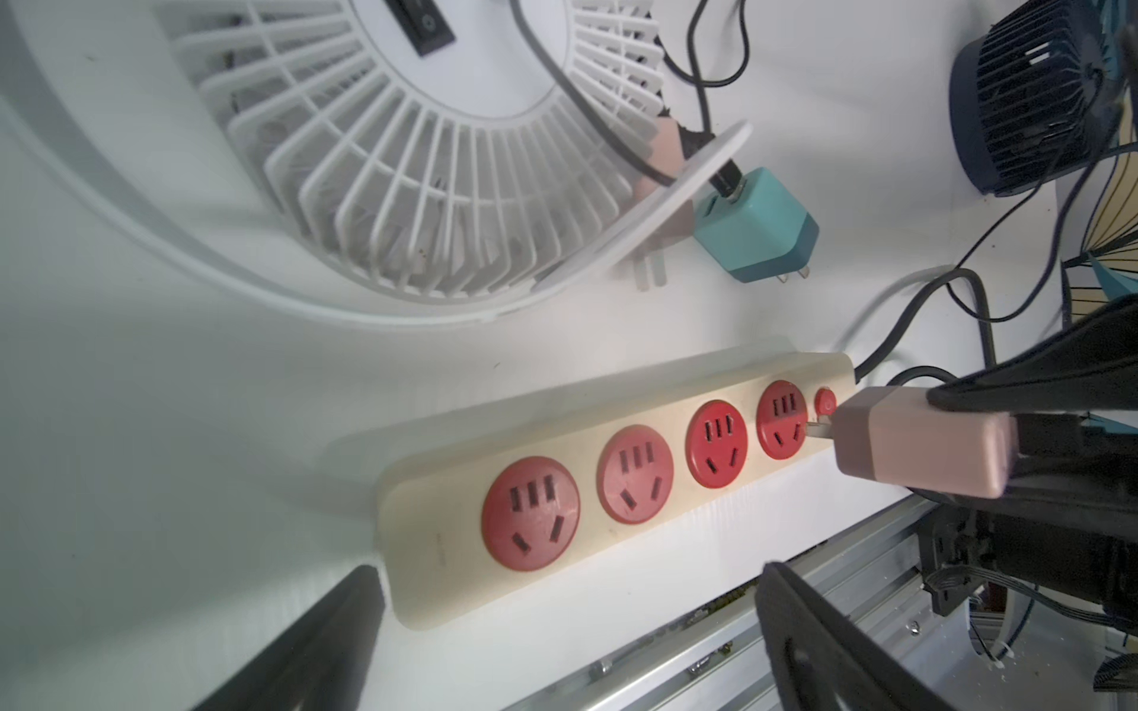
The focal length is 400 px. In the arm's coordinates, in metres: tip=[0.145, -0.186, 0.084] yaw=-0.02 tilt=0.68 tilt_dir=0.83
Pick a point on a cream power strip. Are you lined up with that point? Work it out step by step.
Cream power strip: at (431, 511)
Where the gripper would land if it went straight down: (503, 513)
Gap right in the picture: about -0.023 m
Gap up in the picture: about 0.004 m
Picture right, in the arm's axes = (cos(yaw), sin(yaw)) = (cos(-0.02), sin(-0.02)) = (1.000, -0.020)
Picture up, in the arm's axes = (-sin(yaw), cos(yaw)) = (0.020, 1.000)
Move = gap right * picture right + gap up * picture up = -0.023 * (1.000, -0.020) + 0.004 * (0.020, 1.000) = (-0.023, 0.004) m
New position = tip + move = (0.145, -0.186) + (-0.023, 0.004) = (0.122, -0.182) m
Length of the move = sqrt((-0.023)^2 + 0.004^2) = 0.023 m
Lined up (within 0.02 m)? 0.023 >= 0.02, so no
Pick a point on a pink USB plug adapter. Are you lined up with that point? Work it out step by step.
Pink USB plug adapter: at (912, 450)
Where the gripper would land if it went straight down: (503, 513)
Gap right in the picture: about 0.126 m
Gap up in the picture: about 0.020 m
Picture right, in the arm's axes = (cos(yaw), sin(yaw)) = (cos(-0.02), sin(-0.02)) = (1.000, -0.020)
Picture up, in the arm's axes = (-sin(yaw), cos(yaw)) = (0.020, 1.000)
Move = gap right * picture right + gap up * picture up = 0.126 * (1.000, -0.020) + 0.020 * (0.020, 1.000) = (0.126, 0.017) m
New position = tip + move = (0.145, -0.186) + (0.126, 0.017) = (0.271, -0.169) m
Length of the move = sqrt(0.126^2 + 0.017^2) = 0.127 m
Lined up (within 0.02 m)? 0.127 >= 0.02, so no
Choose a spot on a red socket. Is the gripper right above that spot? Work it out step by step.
Red socket: at (781, 418)
Where the gripper would land if it went straight down: (503, 513)
Gap right in the picture: about 0.144 m
Gap up in the picture: about 0.022 m
Picture right, in the arm's axes = (cos(yaw), sin(yaw)) = (cos(-0.02), sin(-0.02)) = (1.000, -0.020)
Picture up, in the arm's axes = (-sin(yaw), cos(yaw)) = (0.020, 1.000)
Move = gap right * picture right + gap up * picture up = 0.144 * (1.000, -0.020) + 0.022 * (0.020, 1.000) = (0.144, 0.019) m
New position = tip + move = (0.145, -0.186) + (0.144, 0.019) = (0.289, -0.167) m
Length of the move = sqrt(0.144^2 + 0.019^2) = 0.145 m
Lined up (within 0.02 m)? 0.145 >= 0.02, so no
